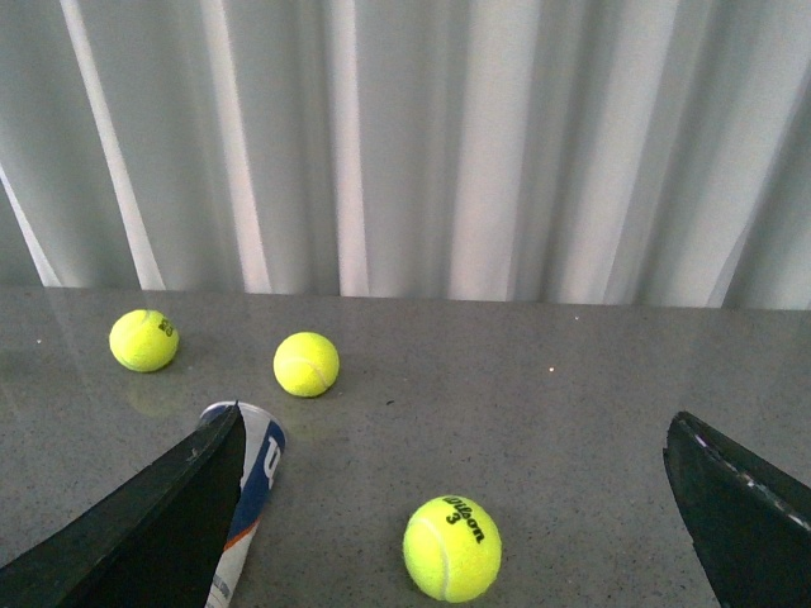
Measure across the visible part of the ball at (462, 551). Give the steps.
Real size ≈ 6.7 cm
Opposite edges: (403, 537), (500, 560)
Size in the image = √((500 − 403)² + (560 − 537)²) = 100 px
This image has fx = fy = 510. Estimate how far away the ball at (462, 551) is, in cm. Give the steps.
Depth = focal length × real size ÷ size in the image = 510 × 6.7 ÷ 100 = 34.2 cm
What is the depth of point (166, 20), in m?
0.578
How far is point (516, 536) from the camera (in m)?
0.394
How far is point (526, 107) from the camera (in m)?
0.593
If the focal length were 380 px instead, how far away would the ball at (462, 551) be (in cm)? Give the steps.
Depth = focal length × real size ÷ size in the image = 380 × 6.7 ÷ 100 = 25.5 cm
